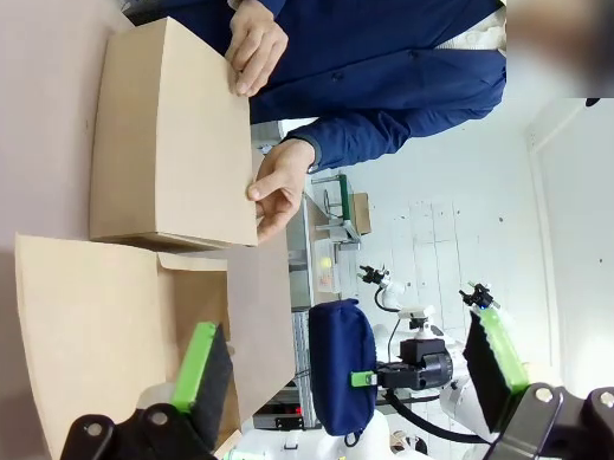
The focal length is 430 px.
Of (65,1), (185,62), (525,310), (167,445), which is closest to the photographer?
(167,445)

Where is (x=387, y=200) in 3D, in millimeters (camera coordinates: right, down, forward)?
(705, -259, 3714)

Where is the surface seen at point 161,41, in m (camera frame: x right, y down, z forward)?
(-0.157, -0.198, 0.409)

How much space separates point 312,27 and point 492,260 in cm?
320.9

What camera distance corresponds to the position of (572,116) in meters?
2.684

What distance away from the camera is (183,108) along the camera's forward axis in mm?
448

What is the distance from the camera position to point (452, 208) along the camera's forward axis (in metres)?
3.567

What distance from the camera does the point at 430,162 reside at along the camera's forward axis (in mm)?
3690

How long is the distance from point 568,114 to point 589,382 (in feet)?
6.606

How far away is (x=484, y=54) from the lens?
0.660 m

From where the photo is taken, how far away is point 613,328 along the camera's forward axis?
2.246 m

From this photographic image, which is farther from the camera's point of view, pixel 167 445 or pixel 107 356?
pixel 107 356

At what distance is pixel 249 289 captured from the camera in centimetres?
87.9

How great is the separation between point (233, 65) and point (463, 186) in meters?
3.359

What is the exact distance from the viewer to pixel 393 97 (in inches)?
28.73

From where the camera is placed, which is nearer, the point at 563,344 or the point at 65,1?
the point at 65,1

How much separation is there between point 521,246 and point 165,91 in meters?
3.581

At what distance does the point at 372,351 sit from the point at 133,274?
450 mm

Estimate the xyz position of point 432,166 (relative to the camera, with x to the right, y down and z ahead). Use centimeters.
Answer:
(111.5, -56.7, 368.0)

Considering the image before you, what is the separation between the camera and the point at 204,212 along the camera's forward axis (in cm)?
48.1

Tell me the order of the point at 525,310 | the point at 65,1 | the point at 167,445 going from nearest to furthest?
the point at 167,445 → the point at 65,1 → the point at 525,310

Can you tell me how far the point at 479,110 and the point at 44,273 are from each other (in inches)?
30.42

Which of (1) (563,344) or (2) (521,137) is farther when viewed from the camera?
(2) (521,137)
